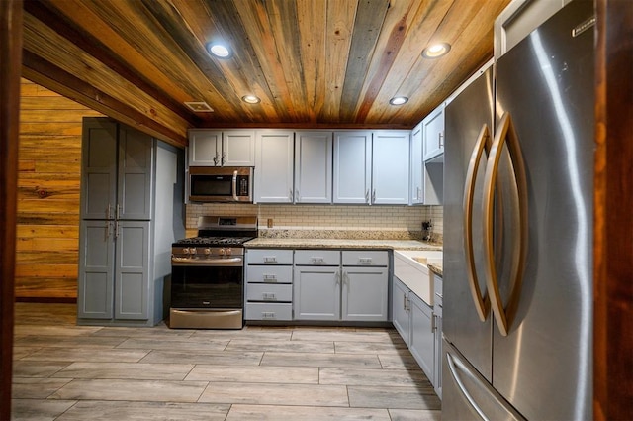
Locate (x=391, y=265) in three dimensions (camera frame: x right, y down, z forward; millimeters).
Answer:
(802, 595, 2977)

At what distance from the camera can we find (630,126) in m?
0.43

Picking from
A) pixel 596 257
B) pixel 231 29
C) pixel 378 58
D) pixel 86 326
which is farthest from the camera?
pixel 86 326

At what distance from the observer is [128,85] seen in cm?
229

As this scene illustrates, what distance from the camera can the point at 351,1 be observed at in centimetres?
144

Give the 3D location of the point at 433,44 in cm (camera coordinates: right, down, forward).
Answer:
(76, -108, 181)

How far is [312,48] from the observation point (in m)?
1.86

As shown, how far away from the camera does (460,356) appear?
3.88 feet

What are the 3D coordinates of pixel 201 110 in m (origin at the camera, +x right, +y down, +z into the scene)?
(-1.28, -1.11, 3.08)

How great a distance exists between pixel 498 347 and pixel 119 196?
11.6 ft

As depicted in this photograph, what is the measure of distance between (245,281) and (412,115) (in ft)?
8.68

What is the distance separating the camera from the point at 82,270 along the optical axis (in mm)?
3031

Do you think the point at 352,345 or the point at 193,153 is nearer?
the point at 352,345

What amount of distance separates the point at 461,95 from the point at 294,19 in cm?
104

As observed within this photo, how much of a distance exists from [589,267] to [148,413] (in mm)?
2288

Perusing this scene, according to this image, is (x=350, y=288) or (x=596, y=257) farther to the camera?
(x=350, y=288)

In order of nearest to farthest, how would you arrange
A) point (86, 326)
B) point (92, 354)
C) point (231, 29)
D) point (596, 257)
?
1. point (596, 257)
2. point (231, 29)
3. point (92, 354)
4. point (86, 326)

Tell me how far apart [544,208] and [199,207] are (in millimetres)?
3603

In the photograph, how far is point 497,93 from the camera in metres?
0.92

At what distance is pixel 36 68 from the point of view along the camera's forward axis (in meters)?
1.60

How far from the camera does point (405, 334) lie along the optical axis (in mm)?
2467

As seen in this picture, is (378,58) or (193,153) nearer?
(378,58)

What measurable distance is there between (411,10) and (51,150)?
4.51 m
